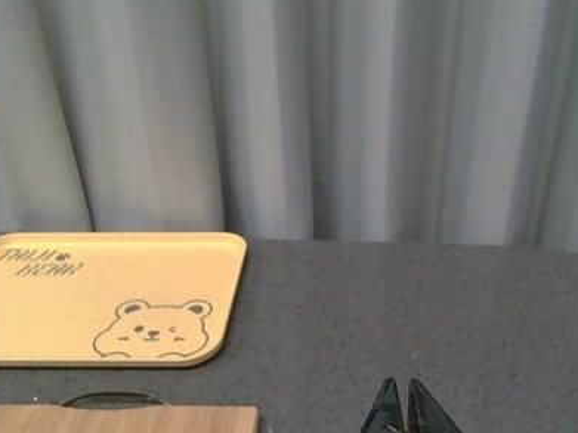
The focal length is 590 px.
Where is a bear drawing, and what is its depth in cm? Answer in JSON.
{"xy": [148, 330], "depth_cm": 55.8}
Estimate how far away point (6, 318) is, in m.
0.576
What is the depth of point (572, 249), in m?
0.711
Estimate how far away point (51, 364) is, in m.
0.511
